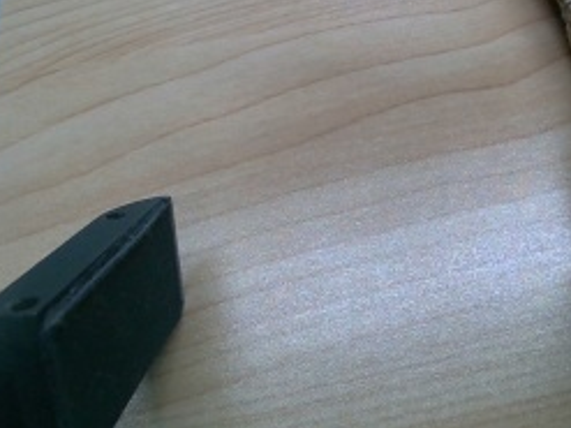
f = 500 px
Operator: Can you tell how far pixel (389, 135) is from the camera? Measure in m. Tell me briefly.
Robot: Seen from the camera, pixel (389, 135) lies at a depth of 0.114 metres.
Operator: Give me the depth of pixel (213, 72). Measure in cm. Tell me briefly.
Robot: From the viewpoint of this photo, pixel (213, 72) is 12.9 centimetres away.
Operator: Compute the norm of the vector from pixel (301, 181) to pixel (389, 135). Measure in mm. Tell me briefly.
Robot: The distance from pixel (301, 181) to pixel (389, 135) is 23 millimetres.
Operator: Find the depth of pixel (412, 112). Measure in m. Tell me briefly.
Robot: Pixel (412, 112) lies at roughly 0.116 metres from the camera.
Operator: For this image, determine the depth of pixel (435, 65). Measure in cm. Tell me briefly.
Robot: From the lens, pixel (435, 65) is about 12.1 centimetres away.
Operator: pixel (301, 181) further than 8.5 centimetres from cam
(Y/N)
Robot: Y
